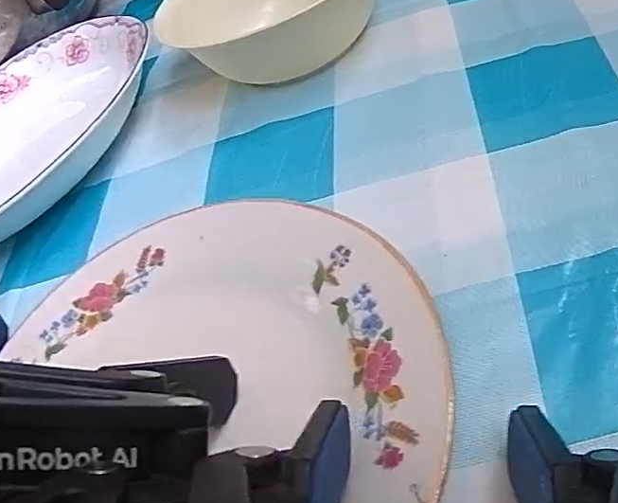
1. Who is nearer to the camera, the spot at pixel (354, 384) or the spot at pixel (36, 390)?
the spot at pixel (36, 390)
2. Who is nearer to the camera, the spot at pixel (283, 131) or the spot at pixel (501, 329)?
the spot at pixel (501, 329)
3. Who is nearer to the camera, the spot at pixel (127, 228) or the spot at pixel (356, 468)?
the spot at pixel (356, 468)
